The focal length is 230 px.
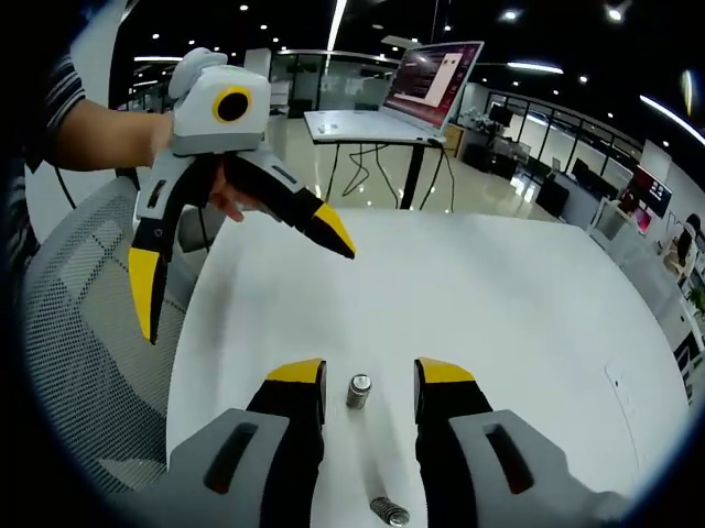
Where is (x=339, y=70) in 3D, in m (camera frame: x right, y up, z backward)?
(-0.493, 4.363, -4.048)

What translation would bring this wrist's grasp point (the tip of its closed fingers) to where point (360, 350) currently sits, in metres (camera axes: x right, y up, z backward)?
(-0.005, -0.028, -0.096)

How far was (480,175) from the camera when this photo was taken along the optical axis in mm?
4162

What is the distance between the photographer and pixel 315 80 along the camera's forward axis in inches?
163.50

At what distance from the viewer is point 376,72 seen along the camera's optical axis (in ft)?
13.410

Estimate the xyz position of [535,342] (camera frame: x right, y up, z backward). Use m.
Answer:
(0.238, -0.112, -0.239)

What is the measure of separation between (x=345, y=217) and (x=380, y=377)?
295 millimetres

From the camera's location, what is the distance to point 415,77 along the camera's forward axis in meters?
0.467

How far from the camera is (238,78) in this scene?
0.103 metres

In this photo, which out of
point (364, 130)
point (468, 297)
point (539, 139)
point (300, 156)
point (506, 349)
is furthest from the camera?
point (539, 139)

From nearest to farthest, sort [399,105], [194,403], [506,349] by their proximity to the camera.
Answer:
[194,403], [506,349], [399,105]

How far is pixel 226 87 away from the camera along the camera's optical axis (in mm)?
100

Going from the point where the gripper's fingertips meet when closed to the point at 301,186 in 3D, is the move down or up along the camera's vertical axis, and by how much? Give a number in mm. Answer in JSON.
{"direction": "up", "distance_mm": 124}

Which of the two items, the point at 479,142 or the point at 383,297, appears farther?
the point at 479,142

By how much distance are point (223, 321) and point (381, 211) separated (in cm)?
34.3

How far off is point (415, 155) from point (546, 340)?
61.1 centimetres

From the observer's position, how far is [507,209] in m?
2.947

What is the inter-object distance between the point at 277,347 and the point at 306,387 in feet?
0.480

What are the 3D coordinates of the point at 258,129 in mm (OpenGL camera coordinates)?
(-80, 103, -149)

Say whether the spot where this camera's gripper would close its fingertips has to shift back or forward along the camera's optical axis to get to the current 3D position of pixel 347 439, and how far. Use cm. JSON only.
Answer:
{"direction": "forward", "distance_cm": 2.5}

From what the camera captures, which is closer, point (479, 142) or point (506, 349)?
point (506, 349)

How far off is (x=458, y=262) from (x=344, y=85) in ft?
18.414

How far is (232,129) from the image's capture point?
0.431ft

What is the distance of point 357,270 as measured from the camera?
0.315 meters

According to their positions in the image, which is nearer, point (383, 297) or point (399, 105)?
point (383, 297)

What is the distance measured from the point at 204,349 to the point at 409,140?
0.460 metres

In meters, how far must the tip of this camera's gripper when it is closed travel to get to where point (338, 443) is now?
0.093
